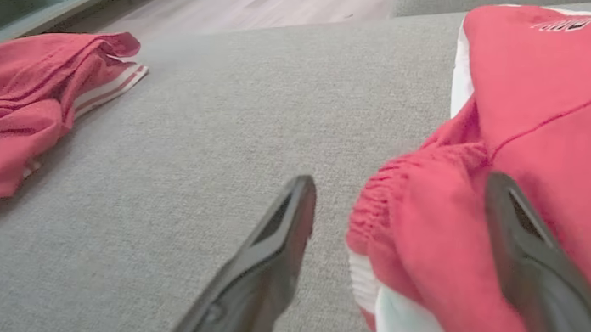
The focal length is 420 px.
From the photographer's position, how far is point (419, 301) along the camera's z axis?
0.100m

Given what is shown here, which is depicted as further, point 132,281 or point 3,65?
point 3,65

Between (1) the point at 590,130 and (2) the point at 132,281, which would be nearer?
(1) the point at 590,130

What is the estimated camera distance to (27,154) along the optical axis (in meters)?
0.313

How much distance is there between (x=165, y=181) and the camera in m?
0.266

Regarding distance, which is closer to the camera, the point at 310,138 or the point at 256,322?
the point at 256,322

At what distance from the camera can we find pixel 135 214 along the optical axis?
0.829 ft

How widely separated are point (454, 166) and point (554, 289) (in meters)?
0.049

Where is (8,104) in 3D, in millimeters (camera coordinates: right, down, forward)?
(-199, -44, 340)

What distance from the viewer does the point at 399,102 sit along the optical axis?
245 mm

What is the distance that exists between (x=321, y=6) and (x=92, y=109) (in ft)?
4.587

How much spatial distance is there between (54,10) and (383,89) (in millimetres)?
2161

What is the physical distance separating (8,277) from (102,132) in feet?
0.411

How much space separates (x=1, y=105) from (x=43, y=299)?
6.68 inches

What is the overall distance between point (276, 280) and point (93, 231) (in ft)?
0.659

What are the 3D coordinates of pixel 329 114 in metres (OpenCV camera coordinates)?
(0.021, -0.032, 0.261)

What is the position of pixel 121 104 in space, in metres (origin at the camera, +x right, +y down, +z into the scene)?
(-0.140, -0.051, 0.385)

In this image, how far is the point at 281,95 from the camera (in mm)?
302

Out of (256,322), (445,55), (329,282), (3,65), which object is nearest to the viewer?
(256,322)

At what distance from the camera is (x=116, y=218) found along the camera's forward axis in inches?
10.11

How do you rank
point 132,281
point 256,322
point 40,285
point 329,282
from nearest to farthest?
point 256,322 < point 329,282 < point 132,281 < point 40,285

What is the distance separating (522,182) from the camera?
0.099 m

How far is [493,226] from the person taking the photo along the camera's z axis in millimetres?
84
